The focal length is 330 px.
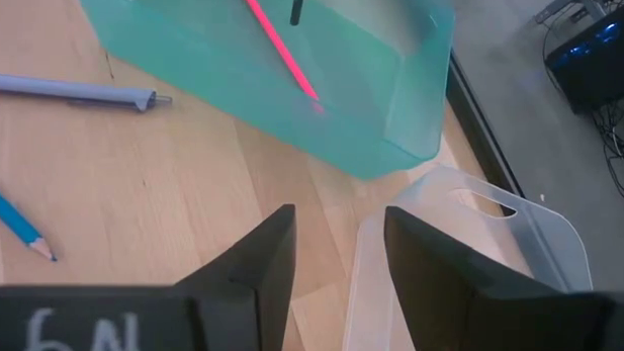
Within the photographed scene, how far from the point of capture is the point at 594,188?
1807 millimetres

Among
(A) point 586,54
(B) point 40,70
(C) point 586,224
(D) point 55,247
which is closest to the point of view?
(D) point 55,247

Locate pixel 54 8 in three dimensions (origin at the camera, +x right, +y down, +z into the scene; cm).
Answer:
(-18.0, -11.6, 22.4)

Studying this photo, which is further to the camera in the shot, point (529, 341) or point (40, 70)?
point (40, 70)

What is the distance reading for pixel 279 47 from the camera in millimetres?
289

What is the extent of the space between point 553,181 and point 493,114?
0.468m

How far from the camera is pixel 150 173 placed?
212mm

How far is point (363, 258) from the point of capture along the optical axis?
0.251 meters

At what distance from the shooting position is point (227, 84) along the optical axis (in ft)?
0.711

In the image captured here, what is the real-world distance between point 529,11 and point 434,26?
8.380ft

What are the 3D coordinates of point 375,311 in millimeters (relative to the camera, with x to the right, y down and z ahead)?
(46, 98, 240)

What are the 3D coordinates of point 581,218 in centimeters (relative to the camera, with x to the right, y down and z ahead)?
(137.5, 22.2, 168.2)

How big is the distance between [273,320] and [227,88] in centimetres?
17.6

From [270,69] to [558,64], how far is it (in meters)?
2.345

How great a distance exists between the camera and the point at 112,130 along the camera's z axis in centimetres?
21.2

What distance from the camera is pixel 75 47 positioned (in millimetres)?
221

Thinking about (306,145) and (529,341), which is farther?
(306,145)

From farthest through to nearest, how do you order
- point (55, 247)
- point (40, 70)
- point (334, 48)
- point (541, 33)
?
point (541, 33), point (334, 48), point (40, 70), point (55, 247)

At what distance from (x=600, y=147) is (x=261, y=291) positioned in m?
2.589

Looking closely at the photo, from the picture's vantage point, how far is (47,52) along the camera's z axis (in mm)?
212

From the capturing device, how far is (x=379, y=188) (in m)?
0.284

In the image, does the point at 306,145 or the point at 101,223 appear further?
the point at 306,145

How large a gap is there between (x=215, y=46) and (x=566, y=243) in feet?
0.891
